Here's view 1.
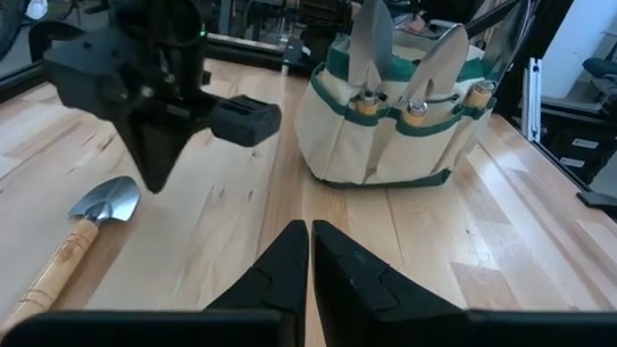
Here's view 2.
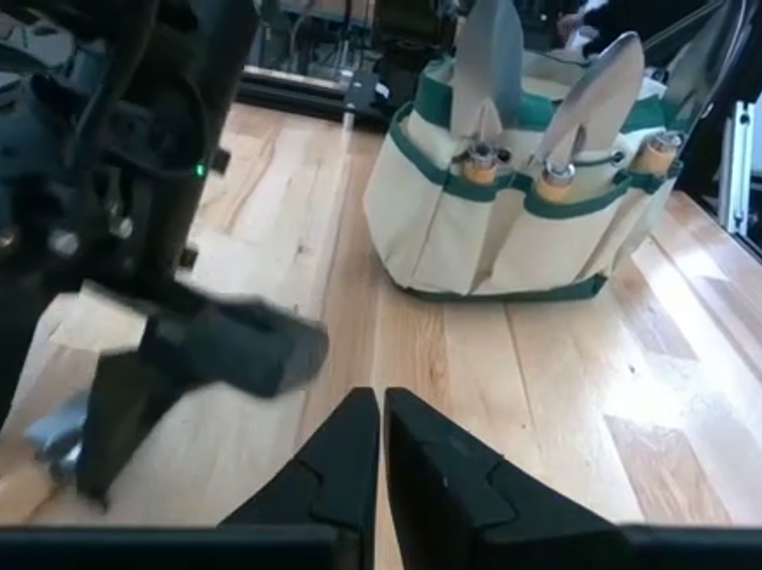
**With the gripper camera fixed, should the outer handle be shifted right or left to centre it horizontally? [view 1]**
Right

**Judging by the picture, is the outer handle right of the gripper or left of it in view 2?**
Left

